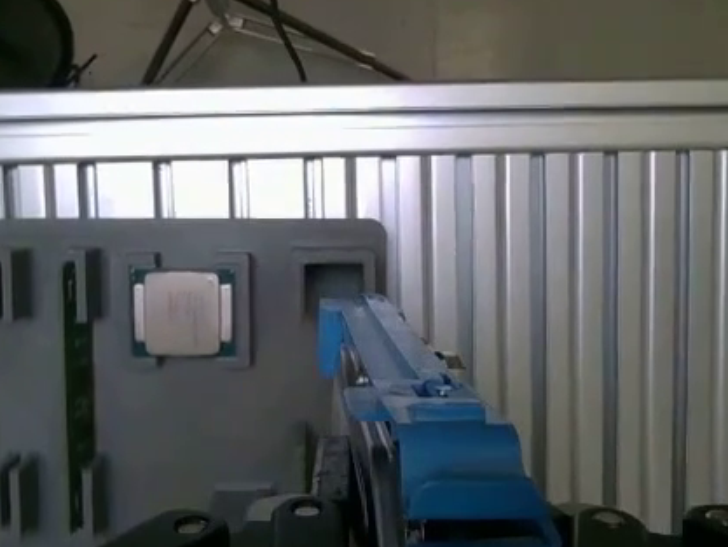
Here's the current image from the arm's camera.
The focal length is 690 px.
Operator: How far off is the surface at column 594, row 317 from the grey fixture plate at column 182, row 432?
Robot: 0.230 m
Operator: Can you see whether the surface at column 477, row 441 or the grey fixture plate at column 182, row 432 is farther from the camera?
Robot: the grey fixture plate at column 182, row 432
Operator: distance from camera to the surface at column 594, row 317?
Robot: 0.378 m
